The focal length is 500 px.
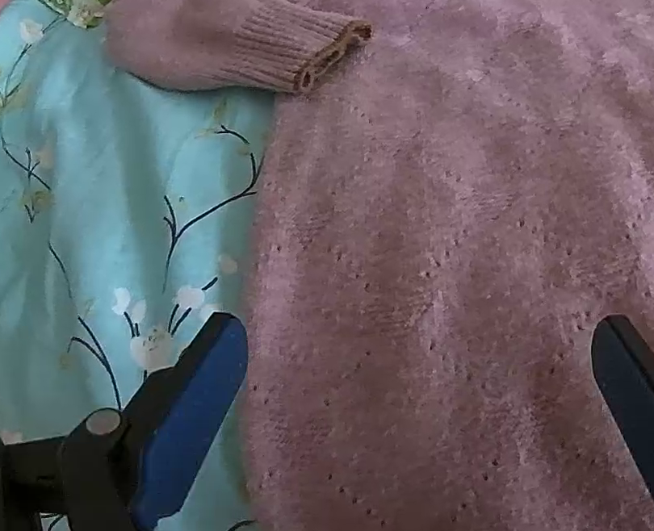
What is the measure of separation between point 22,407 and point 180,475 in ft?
0.549

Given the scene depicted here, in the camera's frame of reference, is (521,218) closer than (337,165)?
Yes

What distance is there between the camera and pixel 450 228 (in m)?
0.173

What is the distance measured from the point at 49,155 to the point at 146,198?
116 mm

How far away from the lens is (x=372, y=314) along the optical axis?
0.545 feet

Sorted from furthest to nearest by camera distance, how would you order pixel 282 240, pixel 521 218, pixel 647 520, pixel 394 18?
pixel 394 18 > pixel 282 240 > pixel 521 218 > pixel 647 520

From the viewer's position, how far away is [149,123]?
0.269 metres

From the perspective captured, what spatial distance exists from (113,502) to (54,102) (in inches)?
13.87

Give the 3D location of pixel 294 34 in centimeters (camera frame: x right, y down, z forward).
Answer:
(-2.1, -12.0, 24.2)

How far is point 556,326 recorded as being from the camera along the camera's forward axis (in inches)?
5.64

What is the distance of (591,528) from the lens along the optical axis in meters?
0.117

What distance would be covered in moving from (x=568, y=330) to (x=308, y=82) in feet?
0.561

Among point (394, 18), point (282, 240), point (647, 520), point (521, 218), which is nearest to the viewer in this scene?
point (647, 520)

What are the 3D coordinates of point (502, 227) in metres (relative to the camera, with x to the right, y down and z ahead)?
(0.061, -0.012, 0.167)

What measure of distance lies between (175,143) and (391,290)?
0.151 meters

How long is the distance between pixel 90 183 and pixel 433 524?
227 millimetres

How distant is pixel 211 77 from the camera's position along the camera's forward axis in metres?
0.263

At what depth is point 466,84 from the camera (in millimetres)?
215

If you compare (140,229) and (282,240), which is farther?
(140,229)

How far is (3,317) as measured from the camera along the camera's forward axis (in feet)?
0.739

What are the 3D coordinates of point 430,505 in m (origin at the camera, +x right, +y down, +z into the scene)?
(0.027, 0.072, 0.134)

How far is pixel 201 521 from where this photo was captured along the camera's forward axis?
0.162 m
